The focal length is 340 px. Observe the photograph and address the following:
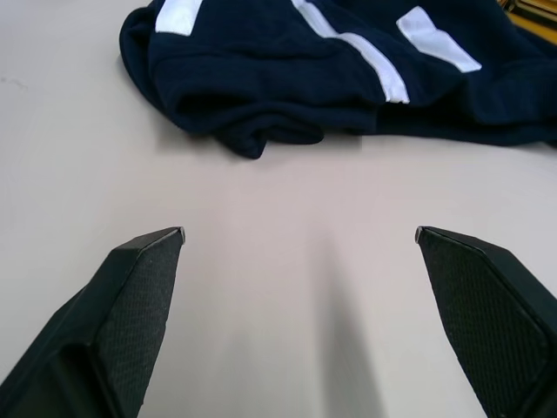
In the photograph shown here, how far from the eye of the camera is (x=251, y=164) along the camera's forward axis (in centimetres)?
19.7

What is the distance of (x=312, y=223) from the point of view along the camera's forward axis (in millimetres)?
173

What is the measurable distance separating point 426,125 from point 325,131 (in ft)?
0.247

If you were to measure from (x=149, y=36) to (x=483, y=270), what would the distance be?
24.0 cm

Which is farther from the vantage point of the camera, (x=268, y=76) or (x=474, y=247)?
(x=268, y=76)

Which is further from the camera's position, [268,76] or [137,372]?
[268,76]

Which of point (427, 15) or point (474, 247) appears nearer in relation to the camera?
point (474, 247)

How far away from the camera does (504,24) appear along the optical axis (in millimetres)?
292

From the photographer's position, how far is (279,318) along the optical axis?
138 millimetres

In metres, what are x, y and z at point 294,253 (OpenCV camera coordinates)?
(0.010, 0.021, 0.159)

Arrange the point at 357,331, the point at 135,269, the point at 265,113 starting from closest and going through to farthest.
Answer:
the point at 135,269
the point at 357,331
the point at 265,113

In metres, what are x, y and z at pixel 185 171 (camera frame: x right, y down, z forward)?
(-0.048, -0.020, 0.185)

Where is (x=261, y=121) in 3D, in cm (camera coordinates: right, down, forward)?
(-0.7, -4.8, 19.0)

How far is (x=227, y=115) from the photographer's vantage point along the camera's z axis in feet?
0.600

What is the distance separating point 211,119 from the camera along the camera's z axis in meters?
0.183

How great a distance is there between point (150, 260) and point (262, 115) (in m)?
0.133

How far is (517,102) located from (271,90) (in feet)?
0.629

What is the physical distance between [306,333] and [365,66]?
17.1 cm

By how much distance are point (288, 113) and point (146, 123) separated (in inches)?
3.35

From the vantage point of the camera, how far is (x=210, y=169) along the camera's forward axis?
0.189 m

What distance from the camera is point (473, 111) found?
233 millimetres

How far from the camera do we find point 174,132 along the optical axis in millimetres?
203

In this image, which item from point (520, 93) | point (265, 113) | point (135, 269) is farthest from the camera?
point (520, 93)
